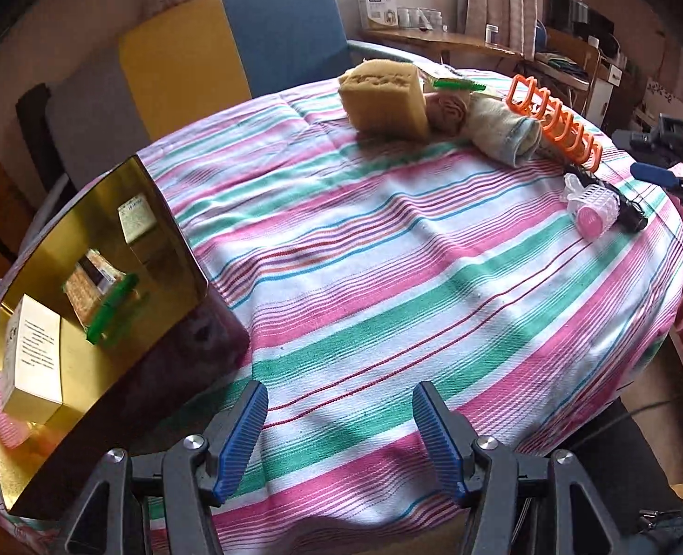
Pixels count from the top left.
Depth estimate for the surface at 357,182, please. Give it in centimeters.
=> approx. 22.6 cm
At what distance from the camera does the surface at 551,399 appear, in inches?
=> approx. 4.4 in
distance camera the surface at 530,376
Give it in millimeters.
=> approx. 119 mm
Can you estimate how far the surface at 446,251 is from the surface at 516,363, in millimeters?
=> approx. 80 mm
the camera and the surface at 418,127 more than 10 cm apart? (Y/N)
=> Y
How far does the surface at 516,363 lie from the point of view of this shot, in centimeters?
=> approx. 12.5 cm
